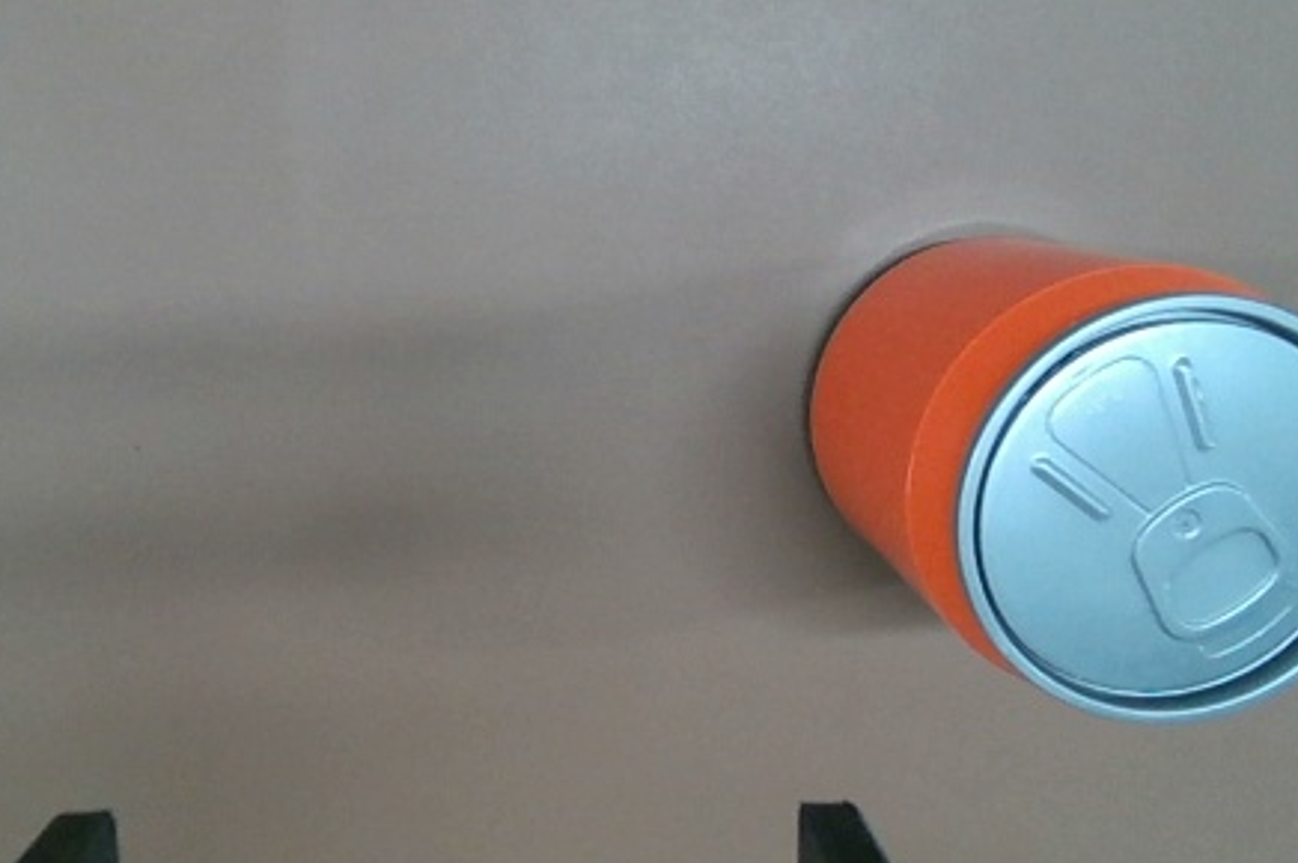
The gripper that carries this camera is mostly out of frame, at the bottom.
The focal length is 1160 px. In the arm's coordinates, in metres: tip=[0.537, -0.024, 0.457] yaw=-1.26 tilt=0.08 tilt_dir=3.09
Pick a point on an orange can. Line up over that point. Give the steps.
Orange can: at (1129, 471)
Going straight down, the gripper lands at: (531, 356)
Error right in the image ≈ 0.224 m
Error up in the image ≈ -0.017 m
Image right, in the arm's axes = (cos(yaw), sin(yaw)) = (cos(-1.26), sin(-1.26)) = (0.306, -0.952)
Image up, in the arm's axes = (-sin(yaw), cos(yaw)) = (0.952, 0.306)
Move = error right × image right + error up × image up = 0.224 × (0.306, -0.952) + (-0.017) × (0.952, 0.306) = (0.052, -0.218) m
Goal = tip + move = (0.537, -0.024) + (0.052, -0.218) = (0.589, -0.242) m
Length of the move = √(0.052² + (-0.218)²) = 0.224 m
Lined up before moving (within 0.02 m)? 0.224 ≥ 0.02, so no
